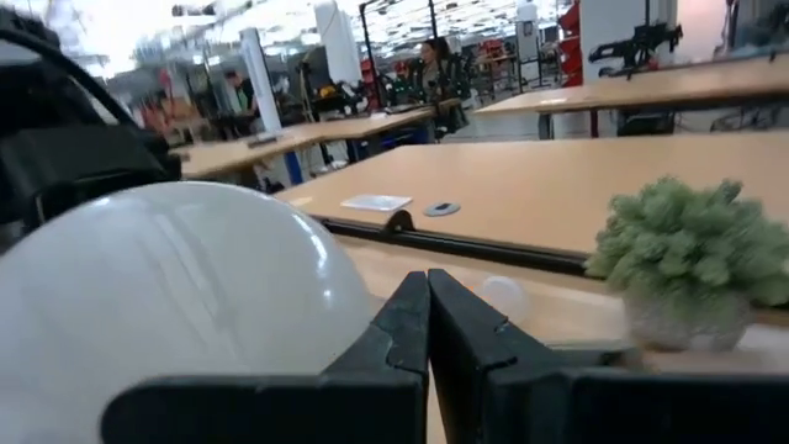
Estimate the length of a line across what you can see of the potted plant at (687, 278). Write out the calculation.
Real size: about 13.5 cm
Edge pixels: (687, 185), (687, 348)
Apparent size = 348 - 185 = 163 px
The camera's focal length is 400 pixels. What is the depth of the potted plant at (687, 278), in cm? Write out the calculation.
Distance from the camera = focal length * real size / apparent size = 400 * 13.5 / 163 = 33.1 cm
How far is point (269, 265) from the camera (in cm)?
10.1
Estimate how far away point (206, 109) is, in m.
4.43
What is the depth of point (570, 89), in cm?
268.1
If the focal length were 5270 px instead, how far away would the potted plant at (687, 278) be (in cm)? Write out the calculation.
Distance from the camera = focal length * real size / apparent size = 5270 * 13.5 / 163 = 436.5 cm
